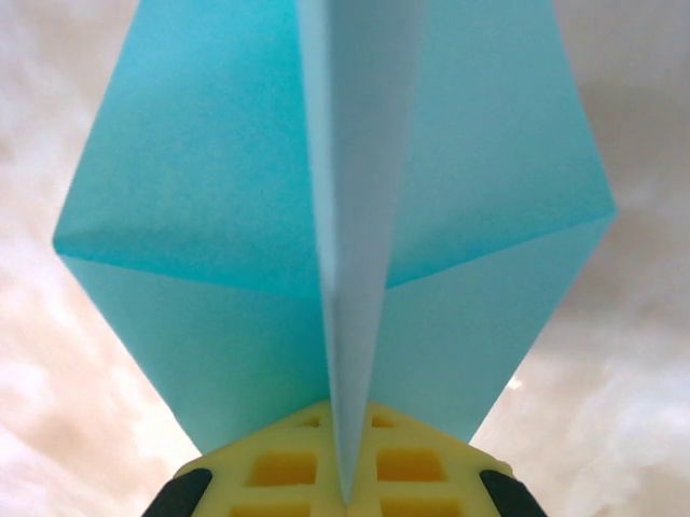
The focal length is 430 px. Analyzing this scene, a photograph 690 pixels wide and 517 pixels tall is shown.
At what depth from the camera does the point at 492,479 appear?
0.061 m

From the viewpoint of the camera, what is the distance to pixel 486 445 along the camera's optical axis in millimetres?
127

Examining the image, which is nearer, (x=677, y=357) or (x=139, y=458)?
(x=677, y=357)

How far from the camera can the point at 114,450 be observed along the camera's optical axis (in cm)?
15.1

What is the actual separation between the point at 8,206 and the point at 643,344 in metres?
0.193

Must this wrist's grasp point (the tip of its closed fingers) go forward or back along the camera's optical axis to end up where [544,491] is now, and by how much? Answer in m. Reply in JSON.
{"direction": "forward", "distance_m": 0.034}

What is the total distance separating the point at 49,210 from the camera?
132mm

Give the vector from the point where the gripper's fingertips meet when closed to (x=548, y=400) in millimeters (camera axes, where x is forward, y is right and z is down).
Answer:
(27, 57, 4)

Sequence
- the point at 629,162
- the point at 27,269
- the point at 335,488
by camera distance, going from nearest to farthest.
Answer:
the point at 335,488, the point at 629,162, the point at 27,269

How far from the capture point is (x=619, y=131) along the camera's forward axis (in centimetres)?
10.2

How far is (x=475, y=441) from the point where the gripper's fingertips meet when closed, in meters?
0.055

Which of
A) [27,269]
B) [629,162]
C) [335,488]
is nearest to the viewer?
[335,488]

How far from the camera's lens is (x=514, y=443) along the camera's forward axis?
0.125m

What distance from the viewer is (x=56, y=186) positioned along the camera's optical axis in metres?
0.129

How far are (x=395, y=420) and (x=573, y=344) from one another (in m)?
0.065

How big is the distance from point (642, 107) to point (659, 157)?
0.013 meters

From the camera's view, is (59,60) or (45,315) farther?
(45,315)

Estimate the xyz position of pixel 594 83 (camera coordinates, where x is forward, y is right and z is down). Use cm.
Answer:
(10.0, 5.9, -4.3)

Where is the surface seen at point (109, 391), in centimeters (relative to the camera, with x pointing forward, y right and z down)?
(14.5, -8.1, 4.4)

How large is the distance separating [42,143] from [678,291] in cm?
18.3

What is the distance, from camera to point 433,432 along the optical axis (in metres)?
0.075

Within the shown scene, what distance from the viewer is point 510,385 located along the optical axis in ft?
0.399

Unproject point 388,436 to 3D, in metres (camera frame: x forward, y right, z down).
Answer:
(0.073, 0.008, 0.030)

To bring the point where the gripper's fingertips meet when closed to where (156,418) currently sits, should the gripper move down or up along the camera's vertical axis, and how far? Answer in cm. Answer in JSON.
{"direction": "down", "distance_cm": 1.8}

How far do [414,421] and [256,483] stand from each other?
0.030 metres

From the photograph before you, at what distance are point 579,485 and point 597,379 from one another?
0.115ft

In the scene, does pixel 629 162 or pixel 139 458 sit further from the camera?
pixel 139 458
